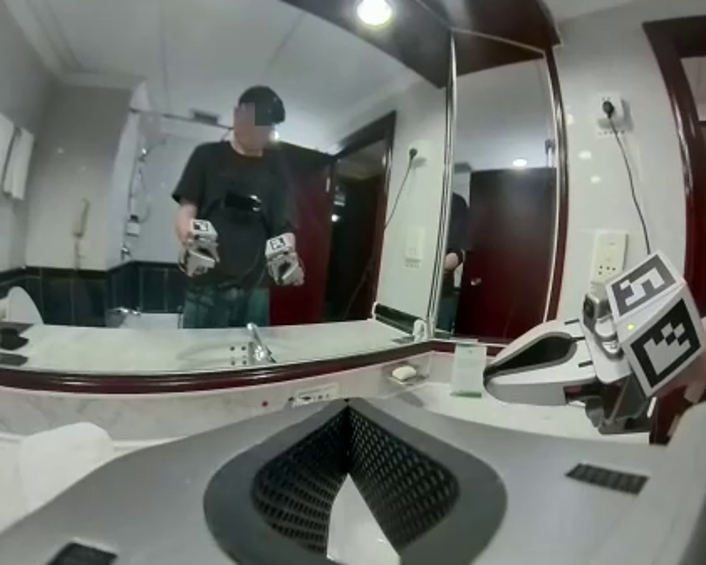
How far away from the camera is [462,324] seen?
6.416 ft

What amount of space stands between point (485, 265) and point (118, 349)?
2.109 m

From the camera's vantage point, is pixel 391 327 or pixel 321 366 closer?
pixel 321 366

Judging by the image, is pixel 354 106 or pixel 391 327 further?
pixel 354 106

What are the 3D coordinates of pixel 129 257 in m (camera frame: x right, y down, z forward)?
(-1.762, -0.186, 1.597)

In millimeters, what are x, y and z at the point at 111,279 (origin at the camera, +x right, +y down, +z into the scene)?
(-1608, -8, 1292)

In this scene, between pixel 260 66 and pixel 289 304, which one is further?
pixel 289 304

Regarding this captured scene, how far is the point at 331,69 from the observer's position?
1151mm

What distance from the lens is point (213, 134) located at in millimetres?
1670

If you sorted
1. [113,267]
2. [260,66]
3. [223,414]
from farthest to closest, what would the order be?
[113,267] > [260,66] > [223,414]

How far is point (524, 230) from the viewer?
1.525 meters

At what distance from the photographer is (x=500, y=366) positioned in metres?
0.230

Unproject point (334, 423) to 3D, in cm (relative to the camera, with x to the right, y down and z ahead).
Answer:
(-0.7, 5.8, 9.7)

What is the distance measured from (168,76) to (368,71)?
4.010 ft

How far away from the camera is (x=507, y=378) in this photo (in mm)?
206

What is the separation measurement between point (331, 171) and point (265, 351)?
1653mm

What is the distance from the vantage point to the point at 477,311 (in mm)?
1845

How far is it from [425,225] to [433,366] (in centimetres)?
62.5

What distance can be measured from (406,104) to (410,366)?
1287mm

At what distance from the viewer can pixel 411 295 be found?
1.123m

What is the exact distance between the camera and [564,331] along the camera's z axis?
208 millimetres

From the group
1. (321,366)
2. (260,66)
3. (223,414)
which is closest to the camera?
(223,414)

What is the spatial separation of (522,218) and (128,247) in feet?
9.564
